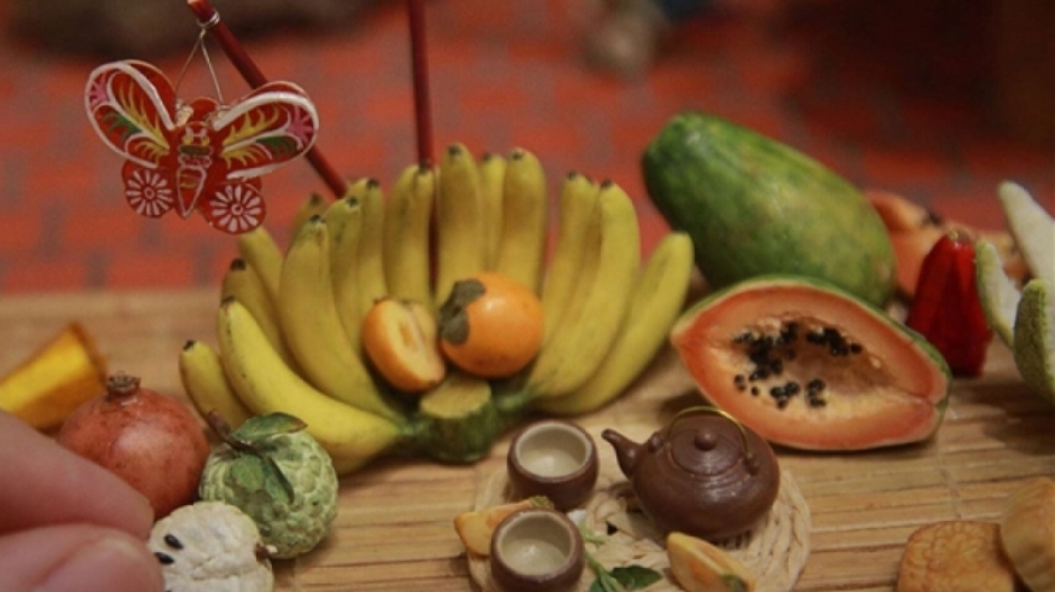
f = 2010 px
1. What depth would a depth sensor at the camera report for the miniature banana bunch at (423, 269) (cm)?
23.7 centimeters
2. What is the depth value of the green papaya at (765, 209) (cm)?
23.7 centimeters
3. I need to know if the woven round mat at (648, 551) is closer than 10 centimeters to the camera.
no
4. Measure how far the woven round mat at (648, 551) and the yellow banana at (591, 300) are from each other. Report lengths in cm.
3.4 centimeters
